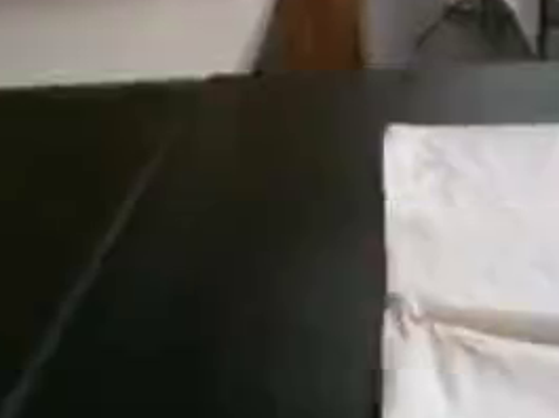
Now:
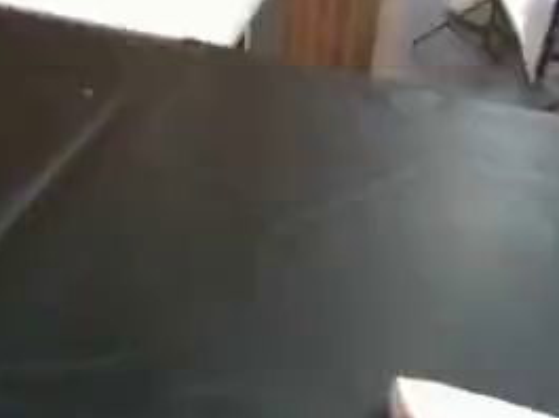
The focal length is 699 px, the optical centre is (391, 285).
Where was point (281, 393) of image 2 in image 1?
[315, 263]
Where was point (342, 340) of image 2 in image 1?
[348, 234]
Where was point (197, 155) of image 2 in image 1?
[244, 157]
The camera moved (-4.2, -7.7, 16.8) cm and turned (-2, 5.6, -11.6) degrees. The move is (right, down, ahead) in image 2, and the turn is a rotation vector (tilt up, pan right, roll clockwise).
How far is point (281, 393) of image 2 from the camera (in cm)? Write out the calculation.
In image 1: (315, 263)
Lens distortion: small
With the camera's turn undone = (315, 263) rotated by (2, -5.6, 11.6) degrees = (254, 216)
Shift in y = 216 - 393 = -177 px
Pixels from centre = 216 - 285 = -69 px
Depth = (focal length · move down - pixels from centre · move ahead) / shift = (699 · (-7.7) - (-69) · 16.8) / (-177) = (-5382.3 - (-1159.2)) / (-177) = -4223.1 / (-177) = 23.9 cm
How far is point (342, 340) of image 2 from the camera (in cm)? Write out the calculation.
In image 1: (348, 234)
Lens distortion: small
With the camera's turn undone = (348, 234) rotated by (2, -5.6, 11.6) degrees = (293, 194)
Shift in y = 194 - 340 = -146 px
Pixels from centre = 194 - 285 = -91 px
Depth = (focal length · move down - pixels from centre · move ahead) / shift = (699 · (-7.7) - (-91) · 16.8) / (-146) = (-5382.3 - (-1528.8)) / (-146) = -3853.5 / (-146) = 26.4 cm
